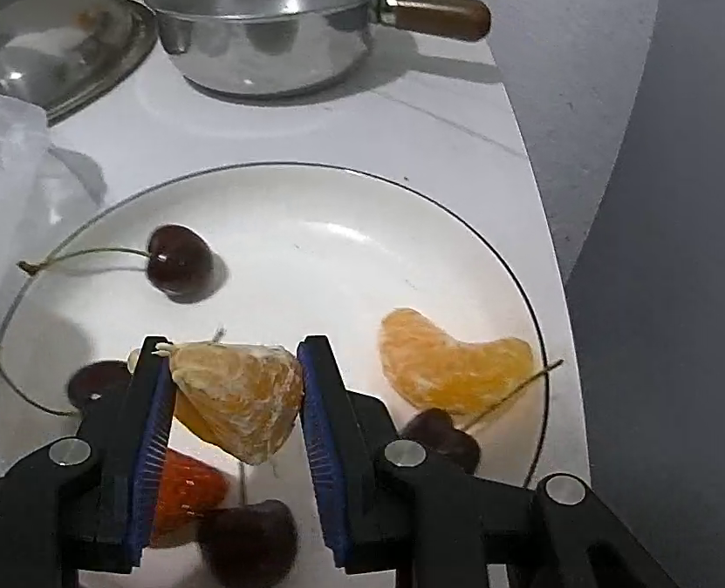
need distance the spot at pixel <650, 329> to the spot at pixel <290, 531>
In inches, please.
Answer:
15.2 in
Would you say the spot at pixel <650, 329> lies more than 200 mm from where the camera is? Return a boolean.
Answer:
true
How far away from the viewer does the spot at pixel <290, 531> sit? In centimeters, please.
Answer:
13.7 cm
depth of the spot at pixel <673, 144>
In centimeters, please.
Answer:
37.3 cm
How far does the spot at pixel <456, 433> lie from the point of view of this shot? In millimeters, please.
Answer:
155 mm
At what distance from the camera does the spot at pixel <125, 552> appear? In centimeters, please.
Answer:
6.4 cm
